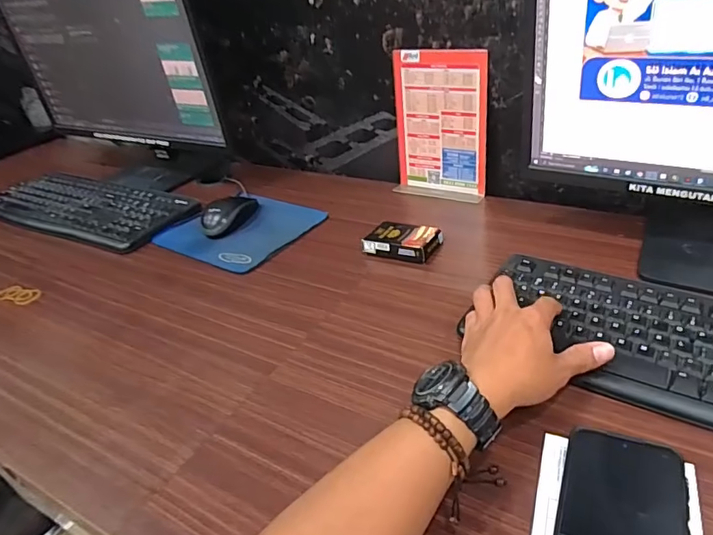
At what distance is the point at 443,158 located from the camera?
74.8 cm

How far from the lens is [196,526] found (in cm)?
38.9

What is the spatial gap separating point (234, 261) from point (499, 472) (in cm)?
45.8

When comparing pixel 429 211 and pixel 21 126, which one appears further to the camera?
pixel 21 126

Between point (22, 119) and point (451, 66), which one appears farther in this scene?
point (22, 119)

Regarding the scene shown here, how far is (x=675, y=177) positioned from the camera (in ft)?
1.591

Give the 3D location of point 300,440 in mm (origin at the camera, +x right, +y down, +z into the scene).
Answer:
(-44, 149, 435)

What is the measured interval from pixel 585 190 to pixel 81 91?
3.010 feet

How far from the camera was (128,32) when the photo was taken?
89.0cm

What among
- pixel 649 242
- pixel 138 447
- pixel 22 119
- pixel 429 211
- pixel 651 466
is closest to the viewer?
pixel 651 466

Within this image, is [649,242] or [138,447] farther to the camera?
[649,242]

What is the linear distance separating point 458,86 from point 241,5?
41.9 centimetres

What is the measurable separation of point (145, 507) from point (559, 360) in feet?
1.138

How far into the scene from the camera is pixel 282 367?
507 millimetres

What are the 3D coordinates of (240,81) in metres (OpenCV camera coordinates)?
(-0.209, -0.351, 0.941)

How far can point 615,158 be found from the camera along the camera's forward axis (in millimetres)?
515

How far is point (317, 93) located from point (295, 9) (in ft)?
0.436

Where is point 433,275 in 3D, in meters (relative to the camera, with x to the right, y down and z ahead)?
(0.100, 0.009, 0.595)

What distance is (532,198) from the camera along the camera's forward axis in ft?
2.396

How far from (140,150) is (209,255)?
59.3 cm

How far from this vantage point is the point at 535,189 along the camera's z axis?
72.2cm

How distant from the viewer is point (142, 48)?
2.973ft

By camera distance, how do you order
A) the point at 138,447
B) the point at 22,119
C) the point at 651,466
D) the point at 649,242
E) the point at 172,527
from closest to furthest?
the point at 651,466 < the point at 172,527 < the point at 138,447 < the point at 649,242 < the point at 22,119
